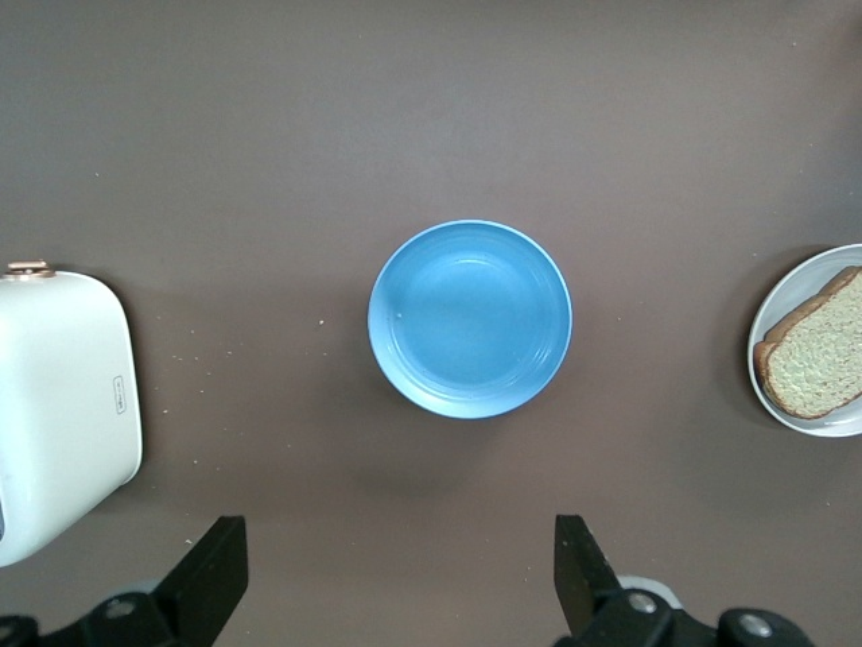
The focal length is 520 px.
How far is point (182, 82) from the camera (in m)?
0.487
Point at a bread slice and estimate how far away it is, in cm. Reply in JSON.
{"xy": [810, 356], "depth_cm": 51.6}
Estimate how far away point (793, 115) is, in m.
0.489
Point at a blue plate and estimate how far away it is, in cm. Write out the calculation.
Location: (472, 303)
Edges: (380, 274), (559, 364)
Apparent size = √((559 − 380)² + (364 − 274)²) = 200 px
Physical size ≈ 19.8 cm
Depth = focal length × physical size / apparent size = 520 × 19.8 / 200 = 51.5 cm
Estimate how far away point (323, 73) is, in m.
0.484
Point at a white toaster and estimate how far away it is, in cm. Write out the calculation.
Location: (70, 411)
Edges: (70, 272), (70, 525)
Apparent size = 525 − 272 = 253 px
Physical size ≈ 23.2 cm
Depth = focal length × physical size / apparent size = 520 × 23.2 / 253 = 47.7 cm
